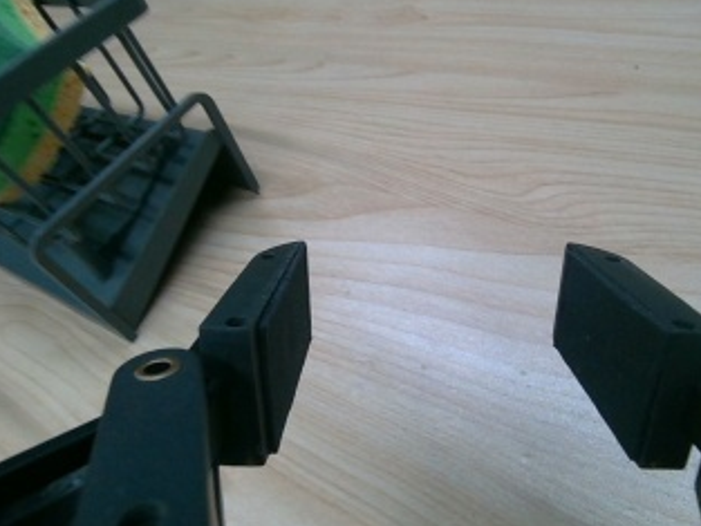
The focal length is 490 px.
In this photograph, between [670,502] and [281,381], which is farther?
[670,502]

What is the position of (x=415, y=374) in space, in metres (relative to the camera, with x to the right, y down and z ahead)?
(0.023, 0.039, 0.169)

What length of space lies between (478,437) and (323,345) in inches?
2.60

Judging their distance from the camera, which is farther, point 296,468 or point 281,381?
point 296,468

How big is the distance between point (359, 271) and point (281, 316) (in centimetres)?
11.9

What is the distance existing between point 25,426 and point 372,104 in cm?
22.2

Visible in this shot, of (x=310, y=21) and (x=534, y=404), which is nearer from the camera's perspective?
(x=534, y=404)

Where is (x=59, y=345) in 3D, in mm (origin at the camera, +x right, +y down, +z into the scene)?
(-127, 37, 225)

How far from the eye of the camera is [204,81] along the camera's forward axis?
1.136ft

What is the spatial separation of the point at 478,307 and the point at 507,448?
5.1 centimetres

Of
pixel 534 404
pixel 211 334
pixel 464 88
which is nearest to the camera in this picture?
pixel 211 334

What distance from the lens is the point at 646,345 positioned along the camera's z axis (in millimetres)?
72

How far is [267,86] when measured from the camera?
31.9cm

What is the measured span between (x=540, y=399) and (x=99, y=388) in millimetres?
170

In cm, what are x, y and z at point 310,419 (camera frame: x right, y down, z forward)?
(-1.3, 5.4, 17.0)

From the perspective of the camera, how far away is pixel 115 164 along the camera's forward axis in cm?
18.5

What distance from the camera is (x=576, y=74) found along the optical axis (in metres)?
0.245

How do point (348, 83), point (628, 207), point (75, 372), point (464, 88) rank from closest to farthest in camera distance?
point (628, 207) < point (75, 372) < point (464, 88) < point (348, 83)

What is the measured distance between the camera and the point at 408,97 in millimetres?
270

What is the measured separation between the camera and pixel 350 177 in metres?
0.240

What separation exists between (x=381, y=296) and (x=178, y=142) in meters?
0.115

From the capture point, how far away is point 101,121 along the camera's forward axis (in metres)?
0.244

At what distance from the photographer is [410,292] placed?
0.623 feet
